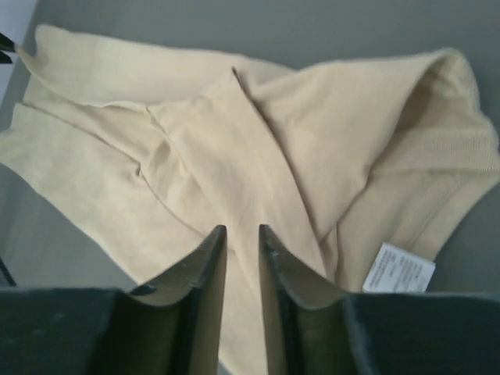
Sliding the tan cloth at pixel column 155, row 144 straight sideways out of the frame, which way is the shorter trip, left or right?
Left.
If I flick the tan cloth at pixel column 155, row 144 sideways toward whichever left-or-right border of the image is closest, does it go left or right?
Left.
